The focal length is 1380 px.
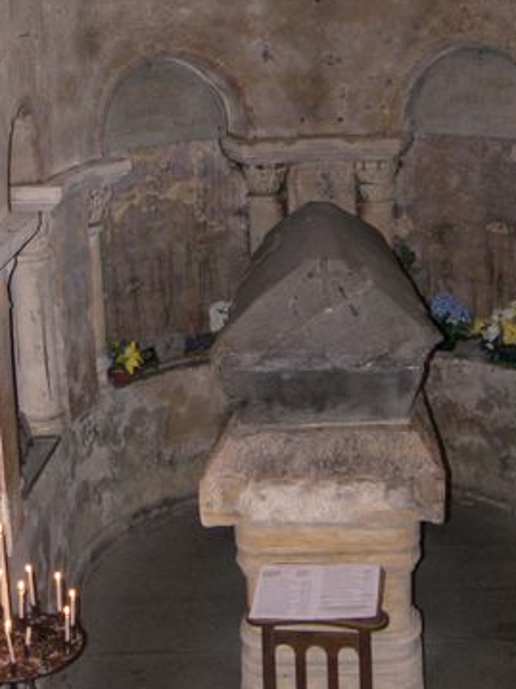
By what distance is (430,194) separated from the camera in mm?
11072

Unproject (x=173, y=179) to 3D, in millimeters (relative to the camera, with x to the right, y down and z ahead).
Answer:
(-668, -1306, 10910)

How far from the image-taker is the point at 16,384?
9.36m

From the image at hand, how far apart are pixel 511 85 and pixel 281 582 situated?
5.21 meters

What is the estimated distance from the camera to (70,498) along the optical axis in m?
9.60

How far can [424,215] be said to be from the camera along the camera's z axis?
1114 cm

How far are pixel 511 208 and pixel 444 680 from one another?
4054 millimetres

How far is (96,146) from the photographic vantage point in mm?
9732

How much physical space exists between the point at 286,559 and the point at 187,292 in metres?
4.66

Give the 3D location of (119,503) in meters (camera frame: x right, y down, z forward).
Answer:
(-1.02, 1.18, 10.45)

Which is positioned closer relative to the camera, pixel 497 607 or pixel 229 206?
pixel 497 607

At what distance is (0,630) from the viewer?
6.26 m

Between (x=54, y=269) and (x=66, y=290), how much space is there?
1.12ft

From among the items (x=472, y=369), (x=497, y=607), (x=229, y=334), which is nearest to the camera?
(x=229, y=334)

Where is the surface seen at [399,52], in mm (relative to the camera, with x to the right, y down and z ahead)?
(1068, -2198, 10245)

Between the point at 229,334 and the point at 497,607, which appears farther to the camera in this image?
the point at 497,607

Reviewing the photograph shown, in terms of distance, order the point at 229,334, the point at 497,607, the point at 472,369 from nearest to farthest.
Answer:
the point at 229,334
the point at 497,607
the point at 472,369

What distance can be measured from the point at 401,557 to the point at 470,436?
416 cm

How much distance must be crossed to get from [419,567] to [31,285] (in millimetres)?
3270

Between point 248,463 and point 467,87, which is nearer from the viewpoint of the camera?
point 248,463

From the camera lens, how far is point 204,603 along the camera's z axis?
365 inches

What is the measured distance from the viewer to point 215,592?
943 cm

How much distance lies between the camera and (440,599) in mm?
9134
